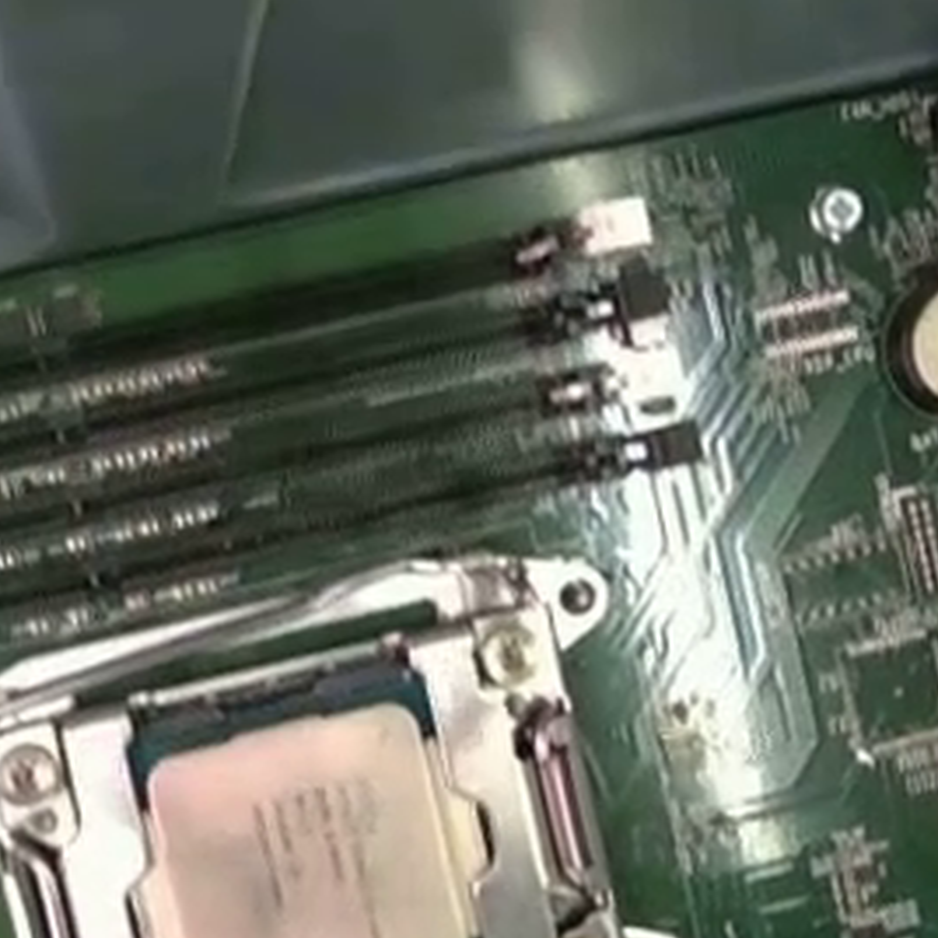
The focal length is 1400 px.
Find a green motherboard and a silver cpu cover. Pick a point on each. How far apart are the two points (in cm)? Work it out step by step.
Green motherboard: pixel (862, 495), depth ~ 20.7 cm
Silver cpu cover: pixel (232, 810), depth ~ 19.0 cm
Gap in the image plane ~ 10.3 cm
Depth gap = 20.7 - 19.0 = 1.7 cm
Straight-line distance = sqrt(gap in the image plane**2 + depth gap**2) = sqrt(10.3**2 + 1.7**2) = 10.4 cm
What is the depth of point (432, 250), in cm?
19.9
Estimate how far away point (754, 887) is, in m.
0.205
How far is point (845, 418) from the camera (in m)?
0.207
